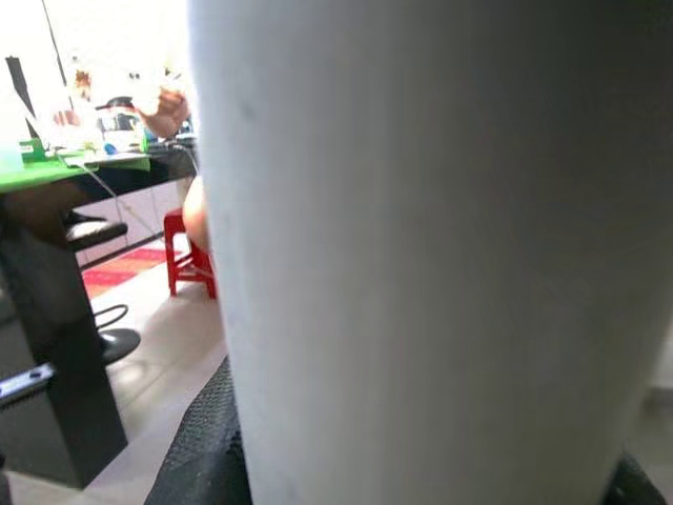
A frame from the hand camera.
Q1. Need depth of the spot at (400,167) from the camera. (in inches)
A1. 1.8 inches

Q2. Depth ordering question: the spot at (547,146) in front of the spot at (175,462) relative to the camera?
A2. yes

Q3. what is distance of the leg @ (442,253) to the camera
(in inches)
A3. 1.8 inches

Q4. I'd like the distance from the camera to the spot at (206,403). (in inches)
A4. 2.8 inches

Q5. How far does the spot at (314,34) lie from the point of view of this shot? (in inches)
A5. 1.7 inches

Q6. Distance from the leg @ (442,253) to the spot at (547,146)? (in inches)
A6. 0.6 inches

